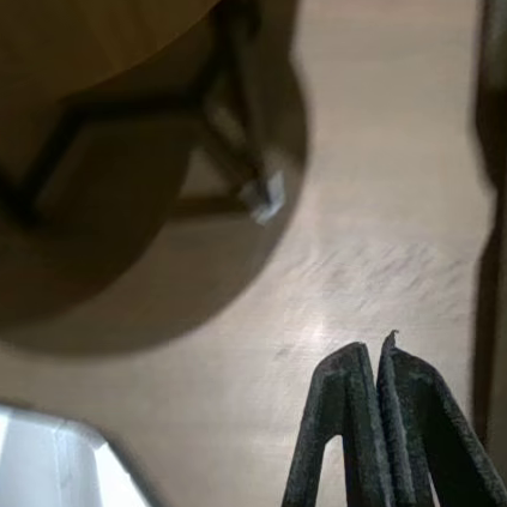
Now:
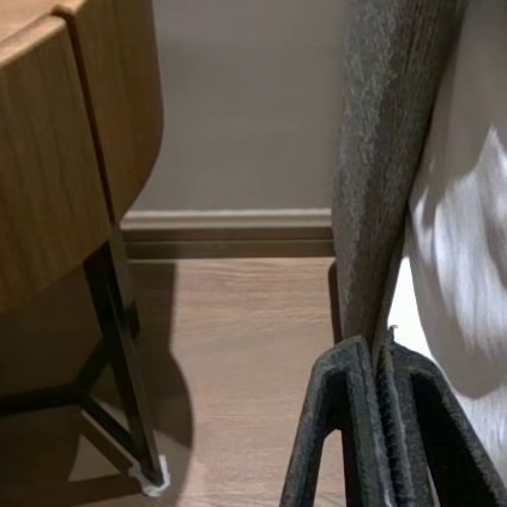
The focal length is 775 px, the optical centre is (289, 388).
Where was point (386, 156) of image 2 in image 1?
out of view
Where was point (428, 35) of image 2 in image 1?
out of view
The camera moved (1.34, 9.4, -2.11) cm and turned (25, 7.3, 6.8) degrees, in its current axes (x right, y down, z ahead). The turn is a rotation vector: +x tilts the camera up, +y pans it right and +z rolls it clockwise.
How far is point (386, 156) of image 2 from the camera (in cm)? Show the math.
Same point in image 1: out of view, so can't triangulate
Estimated depth ≈ 62.8 cm
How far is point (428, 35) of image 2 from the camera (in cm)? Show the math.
Same point in image 1: out of view, so can't triangulate
Estimated depth ≈ 51.7 cm
